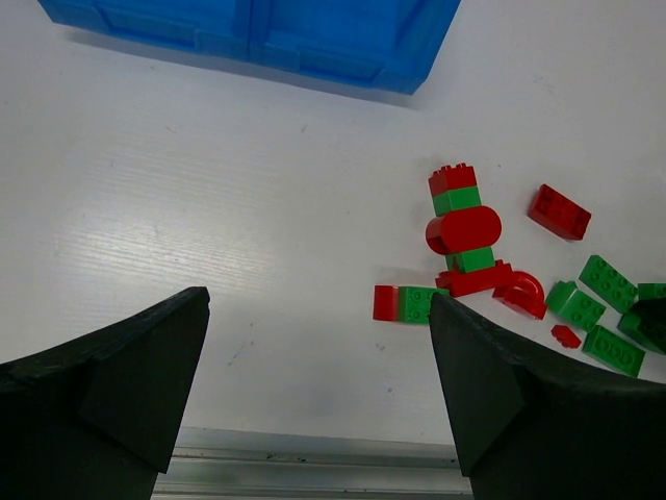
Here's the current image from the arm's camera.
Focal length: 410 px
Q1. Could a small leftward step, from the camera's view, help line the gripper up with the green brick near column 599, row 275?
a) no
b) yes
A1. a

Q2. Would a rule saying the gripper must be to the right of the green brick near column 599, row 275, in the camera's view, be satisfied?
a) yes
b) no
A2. b

